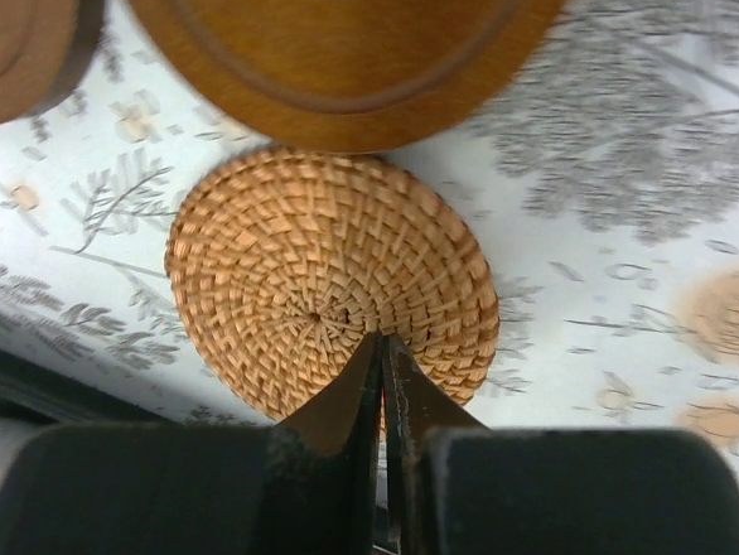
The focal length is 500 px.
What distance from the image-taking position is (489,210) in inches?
5.09

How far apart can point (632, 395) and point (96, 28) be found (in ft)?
0.598

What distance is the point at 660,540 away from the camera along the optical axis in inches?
1.11

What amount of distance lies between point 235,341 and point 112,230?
0.182ft

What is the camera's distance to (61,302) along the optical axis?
19.2 centimetres

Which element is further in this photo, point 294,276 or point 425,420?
point 294,276

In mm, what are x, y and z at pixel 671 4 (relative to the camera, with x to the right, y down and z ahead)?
(62, -56, 98)

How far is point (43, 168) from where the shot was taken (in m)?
0.163

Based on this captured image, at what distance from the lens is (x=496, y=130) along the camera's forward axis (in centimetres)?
11.9

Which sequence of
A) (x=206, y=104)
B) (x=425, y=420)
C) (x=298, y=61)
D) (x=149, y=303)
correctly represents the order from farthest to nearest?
(x=149, y=303)
(x=206, y=104)
(x=298, y=61)
(x=425, y=420)

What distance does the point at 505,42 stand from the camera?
0.102 metres

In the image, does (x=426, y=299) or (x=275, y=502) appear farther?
(x=426, y=299)

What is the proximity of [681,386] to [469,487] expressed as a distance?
138 mm

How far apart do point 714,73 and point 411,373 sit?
0.091m

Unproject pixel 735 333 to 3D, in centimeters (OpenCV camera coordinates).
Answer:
(9.8, 1.5, 12.7)

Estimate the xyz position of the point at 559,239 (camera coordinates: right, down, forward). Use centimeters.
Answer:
(5.0, -1.0, 12.8)

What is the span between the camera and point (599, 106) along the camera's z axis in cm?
11.1

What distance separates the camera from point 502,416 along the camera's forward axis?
0.530 feet

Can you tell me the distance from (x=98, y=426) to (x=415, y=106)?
9.7cm

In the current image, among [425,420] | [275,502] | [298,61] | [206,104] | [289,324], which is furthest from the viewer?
[289,324]

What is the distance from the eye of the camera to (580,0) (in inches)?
4.02

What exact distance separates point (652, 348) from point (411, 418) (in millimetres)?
91
